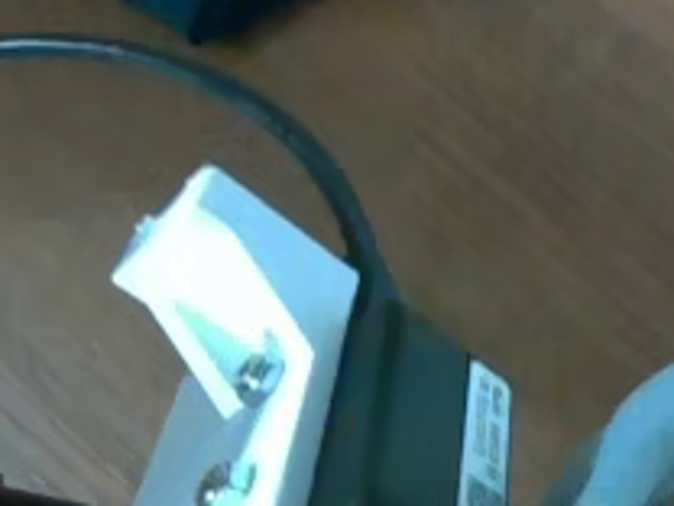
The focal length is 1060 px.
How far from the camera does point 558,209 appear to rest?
0.373m

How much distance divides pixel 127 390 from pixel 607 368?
0.160m

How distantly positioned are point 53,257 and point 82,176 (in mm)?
31

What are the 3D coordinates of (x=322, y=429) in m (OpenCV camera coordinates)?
(-0.001, 0.022, 0.140)

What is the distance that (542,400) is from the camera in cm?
35.1

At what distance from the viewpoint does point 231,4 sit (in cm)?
40.8

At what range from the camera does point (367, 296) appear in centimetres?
15.2

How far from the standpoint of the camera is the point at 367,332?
147mm

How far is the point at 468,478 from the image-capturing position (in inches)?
5.69

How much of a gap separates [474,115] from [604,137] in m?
0.049

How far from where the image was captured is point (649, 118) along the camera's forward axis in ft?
1.239

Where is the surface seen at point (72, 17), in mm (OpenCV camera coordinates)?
(-98, -92, 437)

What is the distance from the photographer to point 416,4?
41.2 centimetres

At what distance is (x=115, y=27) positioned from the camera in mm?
432

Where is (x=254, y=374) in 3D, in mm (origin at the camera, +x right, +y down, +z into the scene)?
(-10, 17, 157)

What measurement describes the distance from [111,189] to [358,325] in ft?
0.900

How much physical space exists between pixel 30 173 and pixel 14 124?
0.072ft

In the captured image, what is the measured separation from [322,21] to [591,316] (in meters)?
0.157
